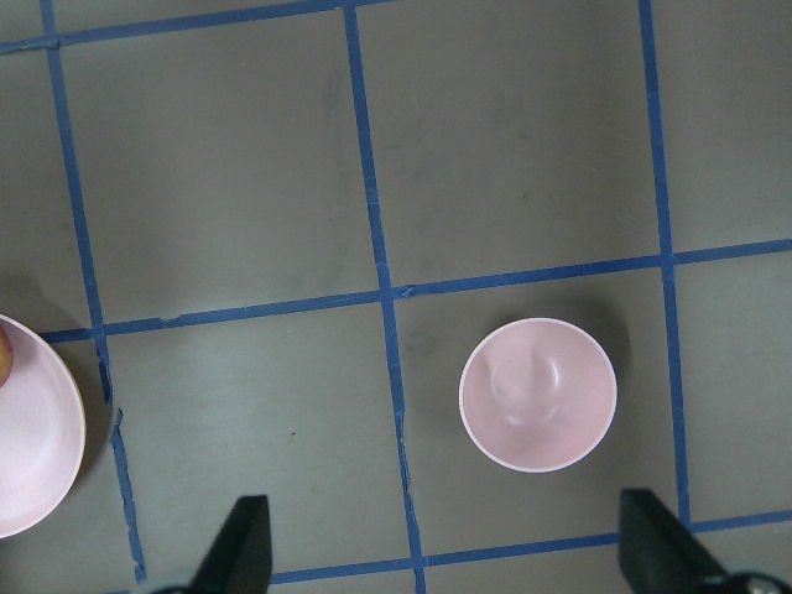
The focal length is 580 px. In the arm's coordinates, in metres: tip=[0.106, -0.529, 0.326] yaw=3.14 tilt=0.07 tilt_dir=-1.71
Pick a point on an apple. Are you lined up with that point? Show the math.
Apple: at (6, 353)
Going straight down, the gripper lands at: (413, 353)
Offset right in the picture ~ -0.326 m
Offset up in the picture ~ 0.010 m
Picture right, in the arm's axes = (cos(yaw), sin(yaw)) = (cos(3.14), sin(3.14)) = (-1.000, 0.002)
Picture up, in the arm's axes = (-sin(yaw), cos(yaw)) = (-0.002, -1.000)
Move = offset right * picture right + offset up * picture up = -0.326 * (-1.000, 0.002) + 0.010 * (-0.002, -1.000) = (0.326, -0.011) m
New position = tip + move = (0.106, -0.529) + (0.326, -0.011) = (0.432, -0.540) m
Distance to move = sqrt(0.326**2 + (-0.011)**2) = 0.326 m
Lined up (within 0.02 m)? 0.326 >= 0.02, so no
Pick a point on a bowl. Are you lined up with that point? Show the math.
Bowl: at (537, 386)
Going straight down, the gripper lands at: (413, 353)
Offset right in the picture ~ 0.105 m
Offset up in the picture ~ -0.030 m
Picture right, in the arm's axes = (cos(yaw), sin(yaw)) = (cos(3.14), sin(3.14)) = (-1.000, 0.002)
Picture up, in the arm's axes = (-sin(yaw), cos(yaw)) = (-0.002, -1.000)
Move = offset right * picture right + offset up * picture up = 0.105 * (-1.000, 0.002) + (-0.030) * (-0.002, -1.000) = (-0.105, 0.030) m
New position = tip + move = (0.106, -0.529) + (-0.105, 0.030) = (0.001, -0.499) m
Distance to move = sqrt((-0.105)**2 + 0.030**2) = 0.109 m
Lined up (within 0.02 m)? 0.109 >= 0.02, so no
